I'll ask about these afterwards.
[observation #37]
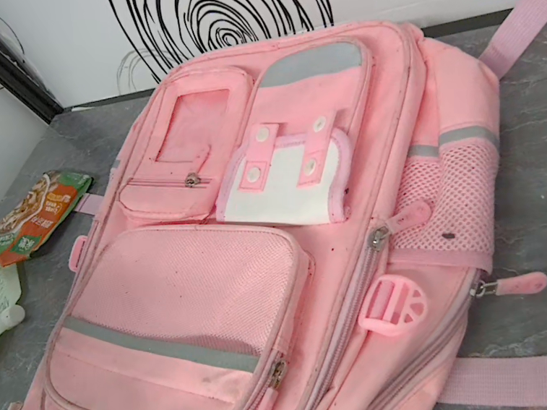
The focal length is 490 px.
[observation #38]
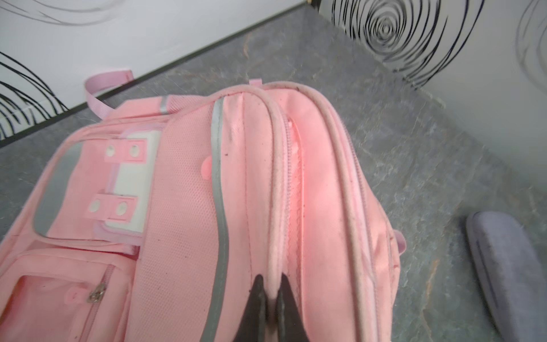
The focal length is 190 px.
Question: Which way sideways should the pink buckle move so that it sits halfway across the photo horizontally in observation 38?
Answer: right

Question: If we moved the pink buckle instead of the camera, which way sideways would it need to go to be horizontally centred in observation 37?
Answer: left

